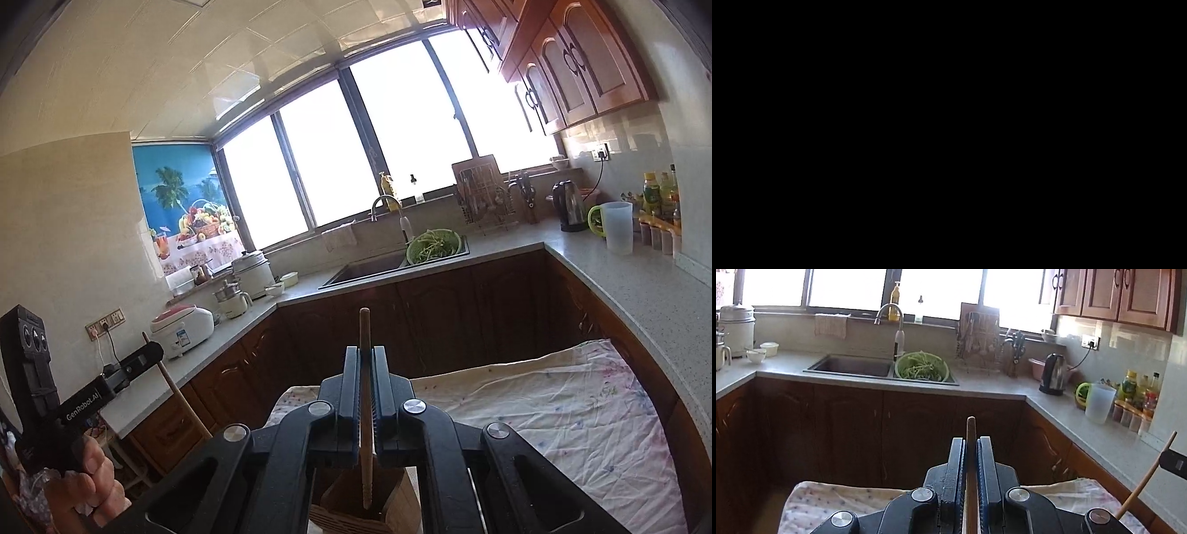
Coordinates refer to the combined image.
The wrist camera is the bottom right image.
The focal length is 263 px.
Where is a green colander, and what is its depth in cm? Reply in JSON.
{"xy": [921, 366], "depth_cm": 147.9}
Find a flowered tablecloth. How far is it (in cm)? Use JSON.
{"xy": [819, 506], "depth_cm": 44.0}
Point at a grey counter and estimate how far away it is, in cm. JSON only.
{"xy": [1108, 438], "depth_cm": 90.6}
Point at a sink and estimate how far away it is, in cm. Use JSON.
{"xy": [849, 366], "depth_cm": 143.5}
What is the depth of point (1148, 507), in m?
0.527
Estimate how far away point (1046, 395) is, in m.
1.399
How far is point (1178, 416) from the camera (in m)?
0.749
